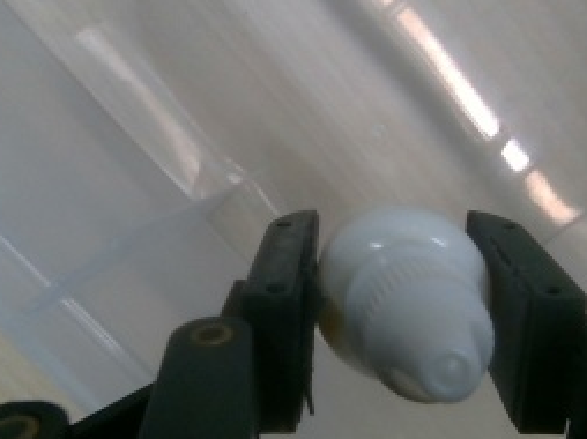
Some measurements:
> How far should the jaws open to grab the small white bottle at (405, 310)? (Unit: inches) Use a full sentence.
Side to side, the width of the small white bottle at (405, 310) is about 1.1 inches.
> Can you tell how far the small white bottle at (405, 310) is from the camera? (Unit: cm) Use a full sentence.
Relative to the camera, the small white bottle at (405, 310) sits at a depth of 7.4 centimeters.
